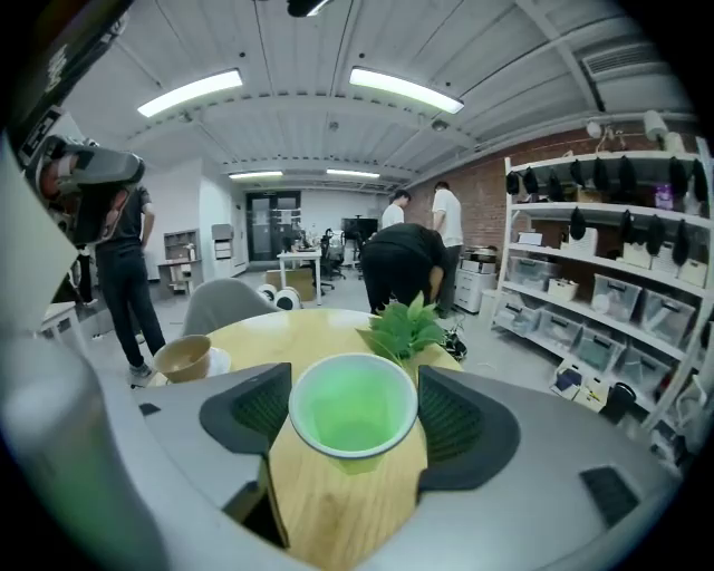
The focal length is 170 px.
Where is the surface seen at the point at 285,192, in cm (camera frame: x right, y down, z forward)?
(-220.6, -288.3, 473.6)

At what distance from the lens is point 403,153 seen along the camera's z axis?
9.750ft

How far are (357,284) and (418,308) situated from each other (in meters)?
3.320

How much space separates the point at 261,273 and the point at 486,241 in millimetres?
5298

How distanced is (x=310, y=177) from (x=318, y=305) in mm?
3546

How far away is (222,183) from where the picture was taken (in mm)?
3131

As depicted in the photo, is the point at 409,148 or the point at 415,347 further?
the point at 409,148

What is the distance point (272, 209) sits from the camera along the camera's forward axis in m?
4.821

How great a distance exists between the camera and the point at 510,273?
146.8 cm

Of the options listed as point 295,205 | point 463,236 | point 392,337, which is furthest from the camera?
point 295,205

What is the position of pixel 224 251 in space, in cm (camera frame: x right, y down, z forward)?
(-260.9, -64.0, 286.5)

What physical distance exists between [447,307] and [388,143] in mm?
3116

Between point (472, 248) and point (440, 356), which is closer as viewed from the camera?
point (440, 356)

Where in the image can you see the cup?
[353, 415]

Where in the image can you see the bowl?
(184, 358)

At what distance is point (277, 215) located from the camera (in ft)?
16.096

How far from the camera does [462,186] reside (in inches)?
99.78

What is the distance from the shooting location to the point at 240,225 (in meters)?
4.419

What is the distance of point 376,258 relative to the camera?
88.4 centimetres
